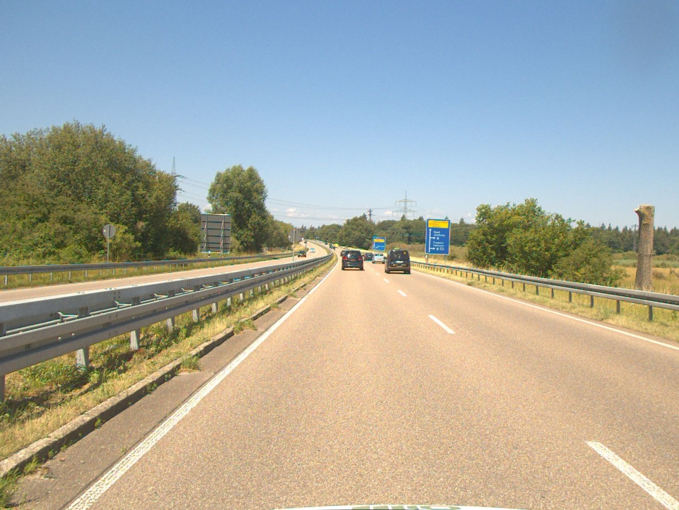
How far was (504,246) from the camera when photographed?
54850 millimetres

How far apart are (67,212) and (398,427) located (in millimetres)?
45719

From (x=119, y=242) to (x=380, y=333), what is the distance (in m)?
37.3

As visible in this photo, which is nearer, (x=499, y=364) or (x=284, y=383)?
(x=284, y=383)

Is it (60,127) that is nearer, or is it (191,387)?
(191,387)

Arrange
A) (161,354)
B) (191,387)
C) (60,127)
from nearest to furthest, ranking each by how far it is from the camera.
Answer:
1. (191,387)
2. (161,354)
3. (60,127)

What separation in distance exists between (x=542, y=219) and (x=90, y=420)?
40.5 m

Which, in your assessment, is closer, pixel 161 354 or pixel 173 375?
pixel 173 375

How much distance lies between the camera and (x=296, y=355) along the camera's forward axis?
1041cm

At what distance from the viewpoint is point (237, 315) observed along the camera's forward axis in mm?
14741

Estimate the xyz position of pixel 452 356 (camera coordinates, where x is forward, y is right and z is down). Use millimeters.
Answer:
(10357, 1718, 1476)

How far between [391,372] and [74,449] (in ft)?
14.7

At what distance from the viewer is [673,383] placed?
833 centimetres

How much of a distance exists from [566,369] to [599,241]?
32532 mm

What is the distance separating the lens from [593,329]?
14.3 m

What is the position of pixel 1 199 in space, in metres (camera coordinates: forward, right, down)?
(44.43, -21.43, -3.38)

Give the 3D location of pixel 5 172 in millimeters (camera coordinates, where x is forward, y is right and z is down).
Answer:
(49636, -23649, -5567)

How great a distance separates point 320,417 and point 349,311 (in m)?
11.8

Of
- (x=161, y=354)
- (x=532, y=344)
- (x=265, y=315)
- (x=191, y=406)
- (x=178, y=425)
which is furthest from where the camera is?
(x=265, y=315)

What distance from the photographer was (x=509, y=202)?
54.3 meters

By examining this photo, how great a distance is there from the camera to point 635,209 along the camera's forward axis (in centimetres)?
3084

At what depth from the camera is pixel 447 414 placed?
21.5 ft

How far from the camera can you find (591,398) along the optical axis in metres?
7.38
